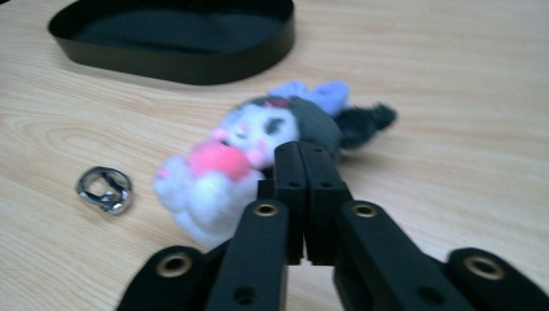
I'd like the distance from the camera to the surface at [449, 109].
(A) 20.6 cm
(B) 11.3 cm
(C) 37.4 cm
(A)

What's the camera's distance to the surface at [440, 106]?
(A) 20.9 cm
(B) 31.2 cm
(A)

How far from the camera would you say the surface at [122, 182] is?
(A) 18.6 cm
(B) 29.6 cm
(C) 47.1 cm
(A)

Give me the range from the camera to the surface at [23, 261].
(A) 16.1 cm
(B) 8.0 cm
(A)

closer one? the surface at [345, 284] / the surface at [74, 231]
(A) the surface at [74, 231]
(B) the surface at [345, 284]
(B)

